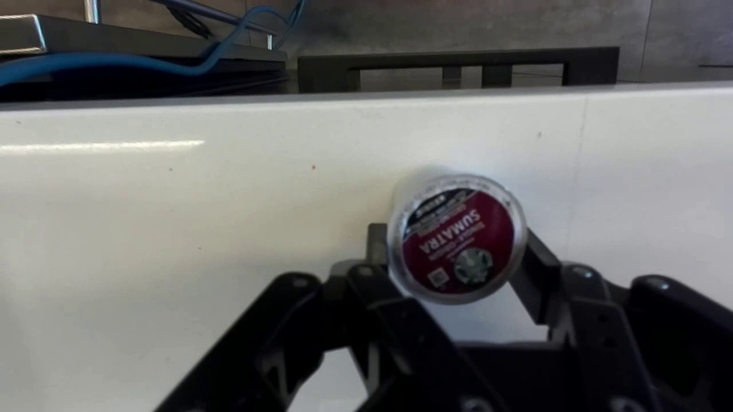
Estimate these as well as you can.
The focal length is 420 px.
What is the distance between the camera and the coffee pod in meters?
0.151m

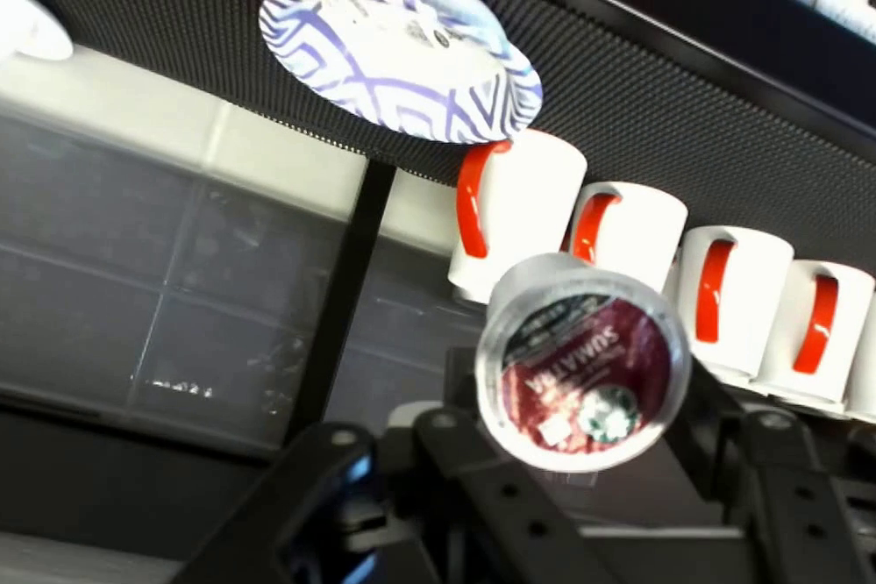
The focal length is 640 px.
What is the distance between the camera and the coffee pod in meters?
0.143m

